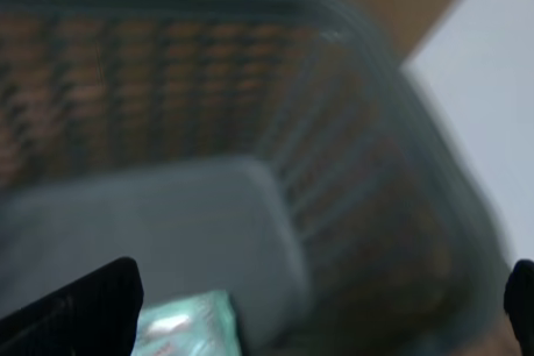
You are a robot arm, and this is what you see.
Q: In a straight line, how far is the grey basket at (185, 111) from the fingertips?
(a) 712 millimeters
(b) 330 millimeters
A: (b)
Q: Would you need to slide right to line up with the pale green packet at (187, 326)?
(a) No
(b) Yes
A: (a)
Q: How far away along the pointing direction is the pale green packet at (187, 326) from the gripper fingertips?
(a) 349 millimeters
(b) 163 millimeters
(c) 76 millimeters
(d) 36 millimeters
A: (b)
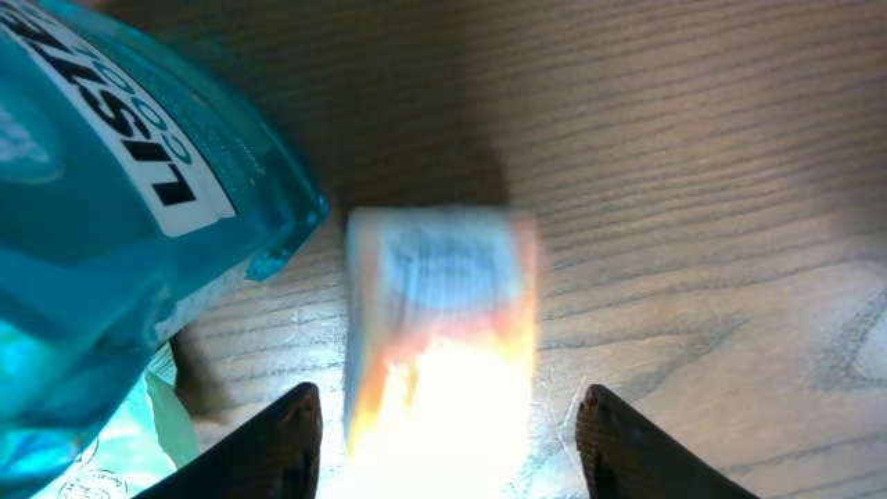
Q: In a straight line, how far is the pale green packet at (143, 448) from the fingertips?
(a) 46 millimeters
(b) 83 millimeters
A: (b)
